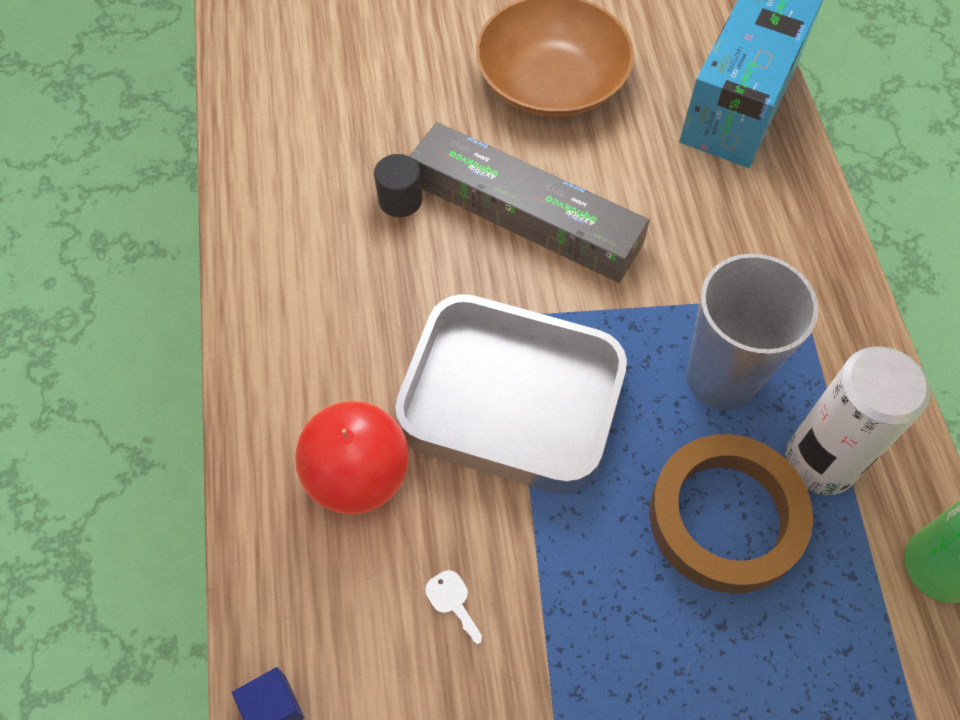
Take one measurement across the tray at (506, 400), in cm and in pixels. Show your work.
Real span ≈ 12.9 cm
Endpoints: (486, 472), (532, 312)
Apparent span = √((532 - 486)² + (472 - 312)²) = 166 px
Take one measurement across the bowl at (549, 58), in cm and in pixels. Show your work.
Real span ≈ 13.8 cm
Endpoints: (476, 58), (633, 58)
Apparent span = 633 - 476 = 157 px
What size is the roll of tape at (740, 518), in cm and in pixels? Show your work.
Real span ≈ 10.7 cm
Endpoints: (658, 478), (803, 550)
Apparent span = √((803 - 658)² + (550 - 478)²) = 162 px
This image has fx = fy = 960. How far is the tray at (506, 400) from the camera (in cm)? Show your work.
Depth = focal length × real span / apparent span = 960 × 12.9 / 166 = 74.6 cm
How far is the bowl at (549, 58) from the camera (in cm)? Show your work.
Depth = focal length × real span / apparent span = 960 × 13.8 / 157 = 84.4 cm
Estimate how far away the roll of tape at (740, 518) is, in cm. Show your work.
Depth = focal length × real span / apparent span = 960 × 10.7 / 162 = 63.4 cm
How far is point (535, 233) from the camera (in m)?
0.784
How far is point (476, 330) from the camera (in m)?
0.753
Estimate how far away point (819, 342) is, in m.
0.753
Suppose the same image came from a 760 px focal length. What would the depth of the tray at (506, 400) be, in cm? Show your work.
Depth = focal length × real span / apparent span = 760 × 12.9 / 166 = 59.1 cm
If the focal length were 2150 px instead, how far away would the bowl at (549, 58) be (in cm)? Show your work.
Depth = focal length × real span / apparent span = 2150 × 13.8 / 157 = 189.0 cm
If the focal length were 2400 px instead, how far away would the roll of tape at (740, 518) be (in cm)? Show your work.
Depth = focal length × real span / apparent span = 2400 × 10.7 / 162 = 158.5 cm
